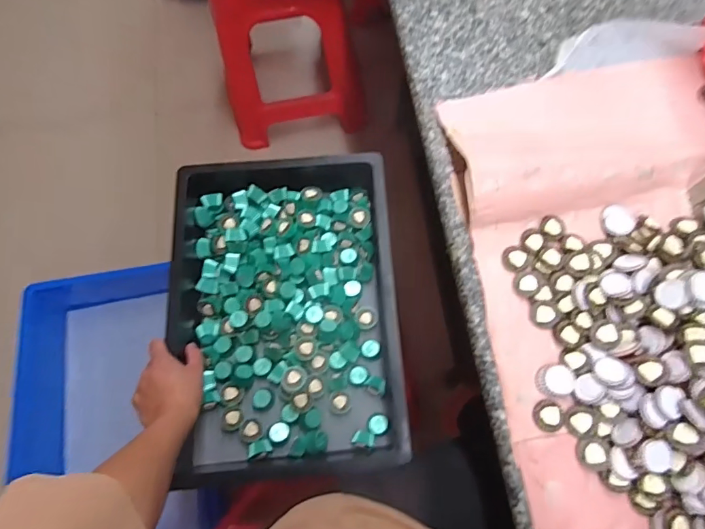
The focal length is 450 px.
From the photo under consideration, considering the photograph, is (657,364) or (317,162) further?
(317,162)

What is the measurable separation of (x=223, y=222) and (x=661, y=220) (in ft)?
1.951

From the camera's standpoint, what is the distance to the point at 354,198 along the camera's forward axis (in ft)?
2.448

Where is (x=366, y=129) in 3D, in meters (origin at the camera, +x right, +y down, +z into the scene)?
(0.043, -0.386, 1.294)

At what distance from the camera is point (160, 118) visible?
1.506m

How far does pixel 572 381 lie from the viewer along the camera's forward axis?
1.369 ft

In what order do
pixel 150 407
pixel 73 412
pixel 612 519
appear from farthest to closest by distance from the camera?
pixel 73 412 → pixel 150 407 → pixel 612 519

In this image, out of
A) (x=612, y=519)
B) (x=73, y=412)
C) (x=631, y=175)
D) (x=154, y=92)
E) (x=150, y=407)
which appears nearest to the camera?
(x=612, y=519)

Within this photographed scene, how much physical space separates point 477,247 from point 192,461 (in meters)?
0.476

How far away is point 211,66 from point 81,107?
441mm

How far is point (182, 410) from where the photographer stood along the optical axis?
52.4cm

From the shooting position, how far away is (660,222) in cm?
47.6

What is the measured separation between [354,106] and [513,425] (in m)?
1.045

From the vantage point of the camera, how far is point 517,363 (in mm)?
434

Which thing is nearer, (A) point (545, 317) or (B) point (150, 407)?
(A) point (545, 317)

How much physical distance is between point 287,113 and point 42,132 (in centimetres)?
86.5

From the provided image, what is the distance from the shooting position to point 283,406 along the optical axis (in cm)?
65.0

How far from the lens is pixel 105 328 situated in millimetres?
1256

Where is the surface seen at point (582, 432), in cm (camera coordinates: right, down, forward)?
(21.1, 15.4, 40.2)

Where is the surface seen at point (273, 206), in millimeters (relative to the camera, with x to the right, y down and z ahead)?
(-126, -94, 743)

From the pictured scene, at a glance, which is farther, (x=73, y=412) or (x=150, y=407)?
(x=73, y=412)

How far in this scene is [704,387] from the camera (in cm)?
36.8

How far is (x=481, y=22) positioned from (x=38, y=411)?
46.52 inches
